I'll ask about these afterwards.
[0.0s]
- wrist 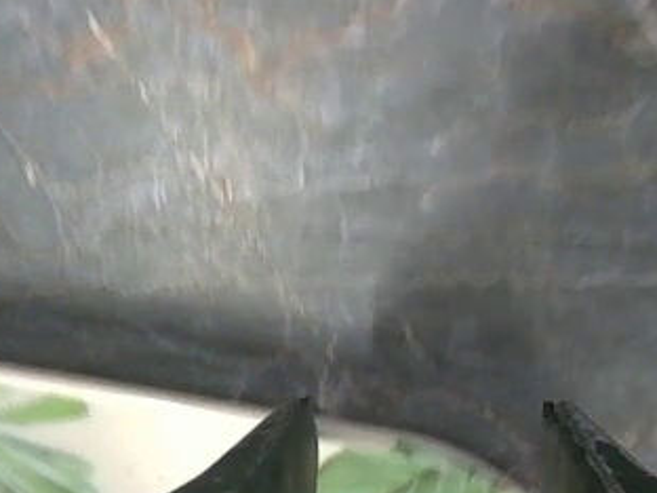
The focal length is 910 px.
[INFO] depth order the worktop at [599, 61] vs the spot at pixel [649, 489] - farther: The worktop at [599, 61].
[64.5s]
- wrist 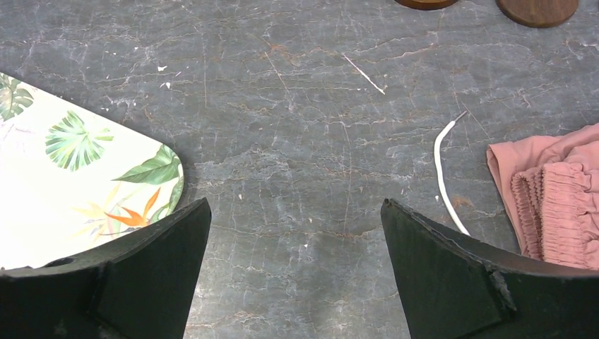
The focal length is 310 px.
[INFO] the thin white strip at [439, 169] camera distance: 0.298 m.
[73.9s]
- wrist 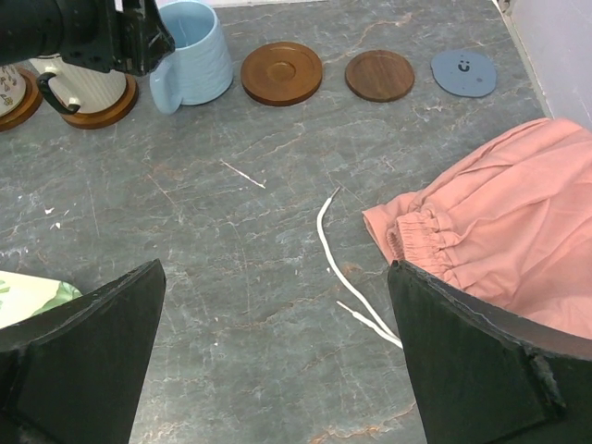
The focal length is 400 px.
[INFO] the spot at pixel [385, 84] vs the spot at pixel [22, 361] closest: The spot at pixel [22, 361].
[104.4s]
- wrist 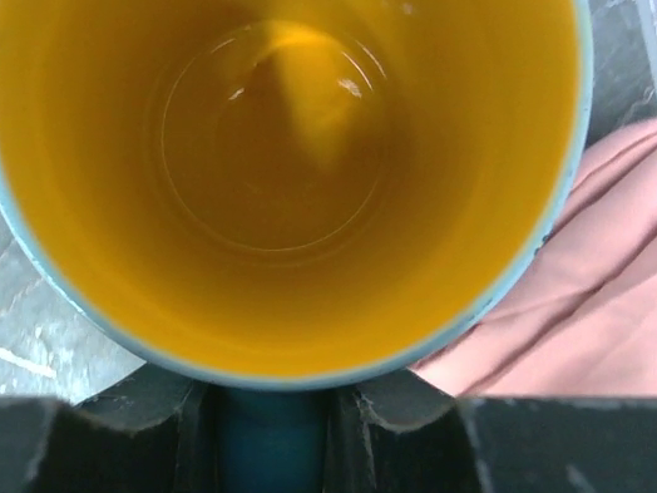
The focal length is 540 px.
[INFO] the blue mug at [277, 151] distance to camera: 0.150 m.
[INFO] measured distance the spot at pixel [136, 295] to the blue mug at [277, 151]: 0.074 m.
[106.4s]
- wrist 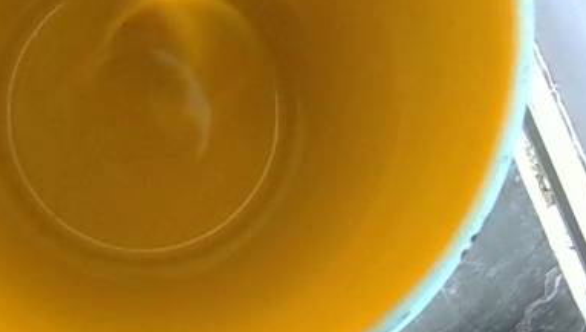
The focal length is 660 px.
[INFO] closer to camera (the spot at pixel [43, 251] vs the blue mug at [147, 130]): The spot at pixel [43, 251].
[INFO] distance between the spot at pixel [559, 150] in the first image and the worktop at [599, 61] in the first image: 0.015 m.
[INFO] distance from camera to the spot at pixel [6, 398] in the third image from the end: 0.062 m.
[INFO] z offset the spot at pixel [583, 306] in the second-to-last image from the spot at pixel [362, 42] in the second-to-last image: 0.114 m.
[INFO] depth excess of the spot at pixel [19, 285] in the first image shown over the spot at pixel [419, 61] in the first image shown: 0.034 m.
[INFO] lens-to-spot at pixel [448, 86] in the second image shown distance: 0.328 m.
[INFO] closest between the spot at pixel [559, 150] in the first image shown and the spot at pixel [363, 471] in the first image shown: The spot at pixel [559, 150] in the first image shown.
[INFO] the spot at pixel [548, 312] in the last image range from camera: 0.218 m.
